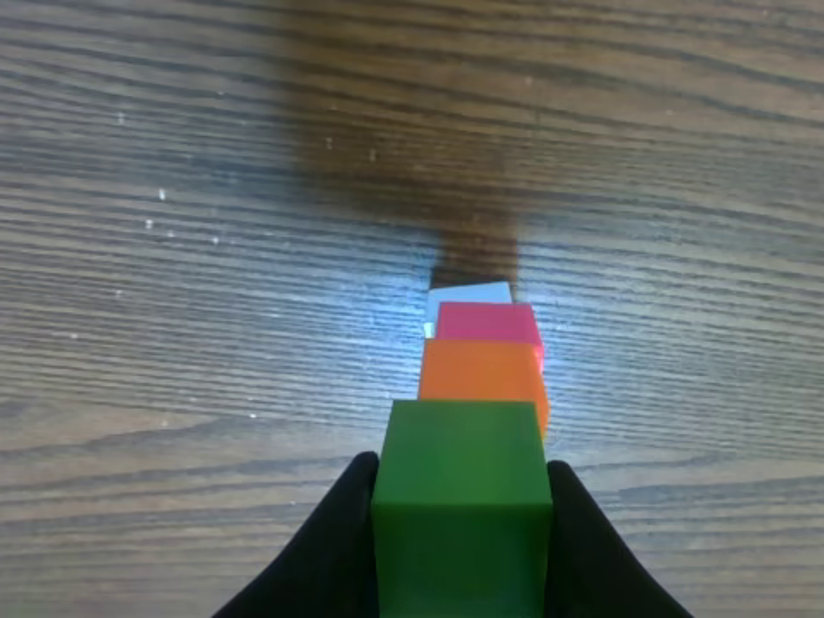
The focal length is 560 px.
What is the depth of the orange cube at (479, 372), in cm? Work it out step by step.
Physical span ≈ 2.7 cm
Endpoints: (425, 356), (545, 392)
Span in pixels = √((545 − 425)² + (392 − 356)²) = 125 px
Distance = focal length × physical span ÷ span in pixels = 560 × 2.7 ÷ 125 = 12.1 cm
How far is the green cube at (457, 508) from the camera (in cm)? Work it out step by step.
Physical span ≈ 2.6 cm
Endpoints: (371, 508), (551, 508)
Span in pixels = 551 − 371 = 180 px
Distance = focal length × physical span ÷ span in pixels = 560 × 2.6 ÷ 180 = 8.1 cm
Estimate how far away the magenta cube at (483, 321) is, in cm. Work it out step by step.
Physical span ≈ 2.8 cm
Endpoints: (439, 308), (540, 338)
Span in pixels = √((540 − 439)² + (338 − 308)²) = 105 px
Distance = focal length × physical span ÷ span in pixels = 560 × 2.8 ÷ 105 = 14.9 cm
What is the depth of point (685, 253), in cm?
17.6
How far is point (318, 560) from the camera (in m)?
0.07
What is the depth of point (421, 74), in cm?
15.5
